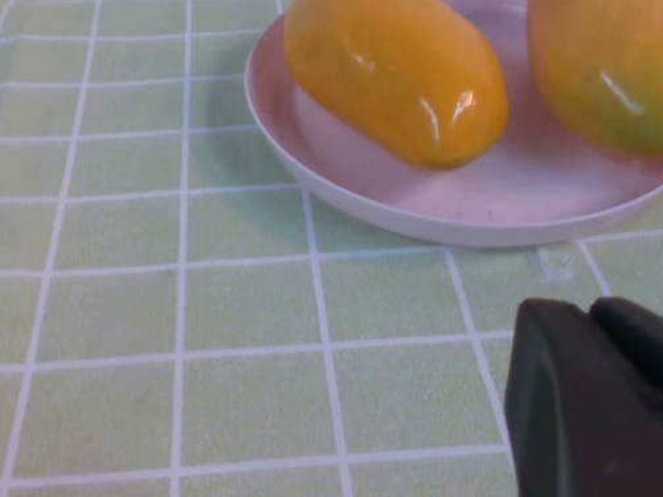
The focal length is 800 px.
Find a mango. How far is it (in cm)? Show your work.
Pixel: (377, 49)
Edges: (352, 127), (444, 2)
Span in the image = sqrt((444 - 352)**2 + (127 - 2)**2) = 155 px
Actual span ~ 6.4 cm
Distance from the camera = focal length * actual span / span in the image = 800 * 6.4 / 155 = 33.0 cm
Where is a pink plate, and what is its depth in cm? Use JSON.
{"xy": [543, 186], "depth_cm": 31.6}
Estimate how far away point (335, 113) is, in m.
0.324
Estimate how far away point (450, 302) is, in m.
0.277
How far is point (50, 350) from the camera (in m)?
0.266
